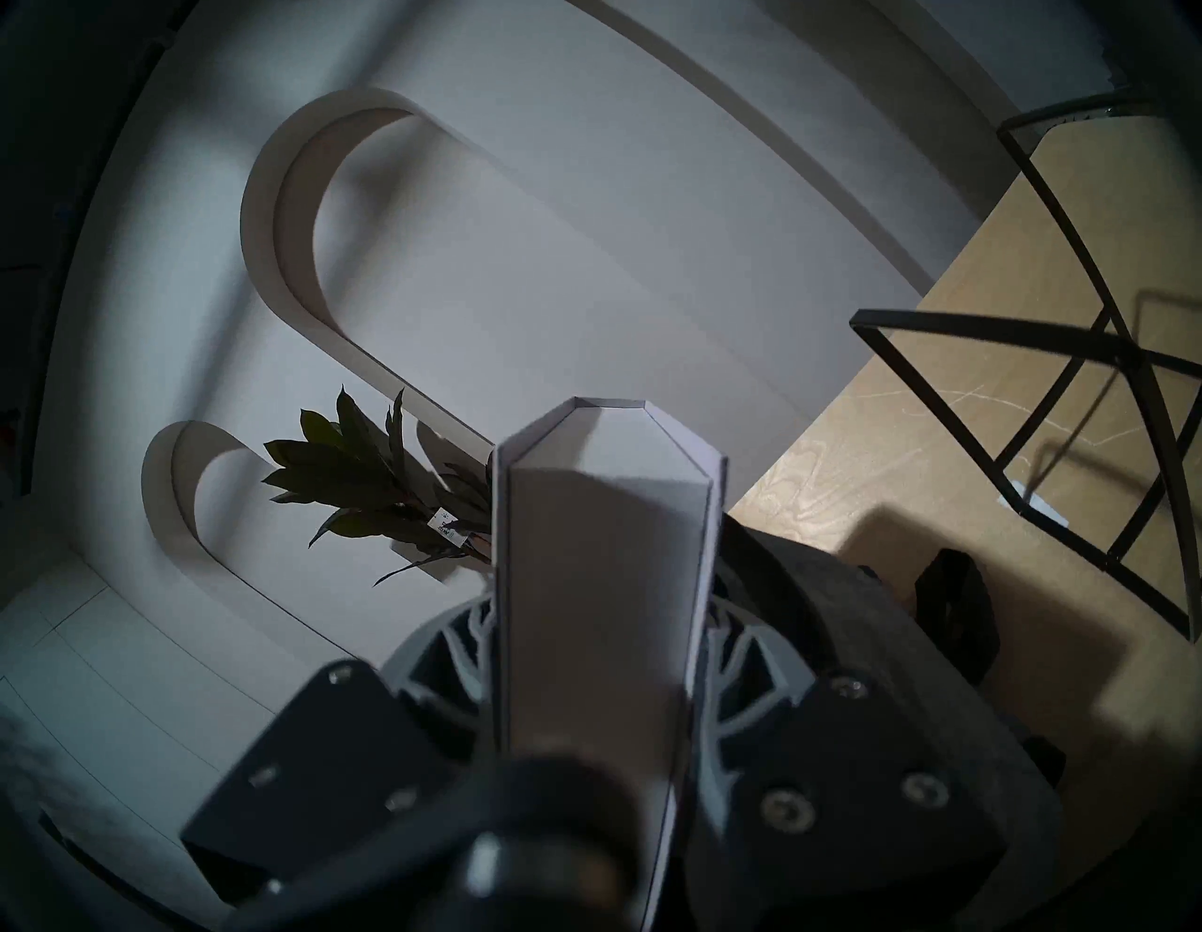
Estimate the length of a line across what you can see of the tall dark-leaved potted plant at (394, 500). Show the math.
Real span ≈ 62.8 cm
Endpoints: (301, 430), (470, 557)
Span in the image = √((470 − 301)² + (557 − 430)²) = 211 px
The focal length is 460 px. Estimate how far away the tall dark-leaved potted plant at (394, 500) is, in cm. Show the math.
Distance from the camera = focal length × real span ÷ span in the image = 460 × 62.8 ÷ 211 = 136.9 cm
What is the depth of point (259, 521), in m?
1.82
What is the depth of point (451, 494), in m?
1.45
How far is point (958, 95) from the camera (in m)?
1.20
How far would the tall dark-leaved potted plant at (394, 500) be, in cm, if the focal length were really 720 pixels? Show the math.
Distance from the camera = focal length × real span ÷ span in the image = 720 × 62.8 ÷ 211 = 214.3 cm
